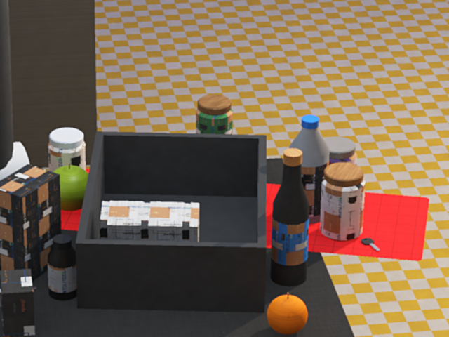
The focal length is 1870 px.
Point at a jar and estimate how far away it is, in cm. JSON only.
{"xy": [342, 201], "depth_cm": 316.0}
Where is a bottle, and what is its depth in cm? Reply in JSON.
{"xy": [62, 269], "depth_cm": 299.0}
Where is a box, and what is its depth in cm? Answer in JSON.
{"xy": [17, 302], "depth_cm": 289.3}
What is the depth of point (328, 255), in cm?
445.4
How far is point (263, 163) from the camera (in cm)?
319.6
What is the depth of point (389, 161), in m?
4.897
